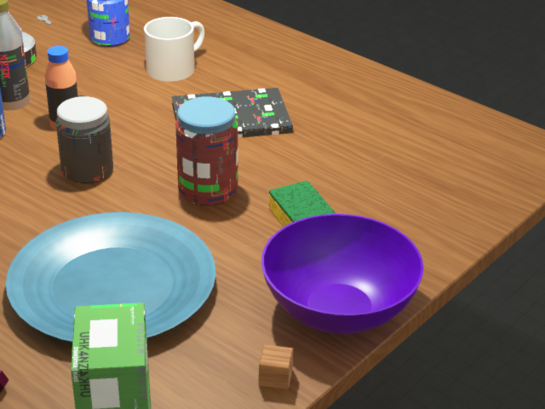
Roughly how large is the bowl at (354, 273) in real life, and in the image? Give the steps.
Actual span ~ 19.2 cm
Edges: (264, 273), (422, 273)
Span in the image = 422 - 264 = 158 px
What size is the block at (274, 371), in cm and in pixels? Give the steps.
Actual span ~ 4.7 cm
Edges: (273, 387), (278, 346)
Span in the image = sqrt((278 - 273)**2 + (387 - 346)**2) = 41 px
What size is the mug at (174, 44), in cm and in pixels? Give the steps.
Actual span ~ 11.0 cm
Edges: (174, 17), (174, 80)
Span in the image = 80 - 17 = 63 px
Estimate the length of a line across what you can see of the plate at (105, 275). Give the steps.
Actual span ~ 26.0 cm
Edges: (6, 281), (215, 269)
Span in the image = sqrt((215 - 6)**2 + (281 - 269)**2) = 209 px
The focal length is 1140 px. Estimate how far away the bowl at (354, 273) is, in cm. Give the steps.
Depth = focal length * actual span / span in the image = 1140 * 19.2 / 158 = 138.5 cm
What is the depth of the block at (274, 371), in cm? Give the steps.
Depth = focal length * actual span / span in the image = 1140 * 4.7 / 41 = 130.7 cm
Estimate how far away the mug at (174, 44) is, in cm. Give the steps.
Depth = focal length * actual span / span in the image = 1140 * 11.0 / 63 = 199.0 cm
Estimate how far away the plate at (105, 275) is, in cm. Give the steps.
Depth = focal length * actual span / span in the image = 1140 * 26.0 / 209 = 141.8 cm
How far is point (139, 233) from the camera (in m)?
1.52
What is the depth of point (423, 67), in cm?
359.0
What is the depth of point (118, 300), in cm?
142.6
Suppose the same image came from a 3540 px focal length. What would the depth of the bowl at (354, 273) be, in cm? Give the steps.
Depth = focal length * actual span / span in the image = 3540 * 19.2 / 158 = 430.2 cm
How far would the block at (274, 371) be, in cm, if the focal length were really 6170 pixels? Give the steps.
Depth = focal length * actual span / span in the image = 6170 * 4.7 / 41 = 707.3 cm
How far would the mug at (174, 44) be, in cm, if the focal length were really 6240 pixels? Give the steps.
Depth = focal length * actual span / span in the image = 6240 * 11.0 / 63 = 1089.5 cm
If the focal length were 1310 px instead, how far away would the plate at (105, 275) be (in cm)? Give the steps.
Depth = focal length * actual span / span in the image = 1310 * 26.0 / 209 = 163.0 cm
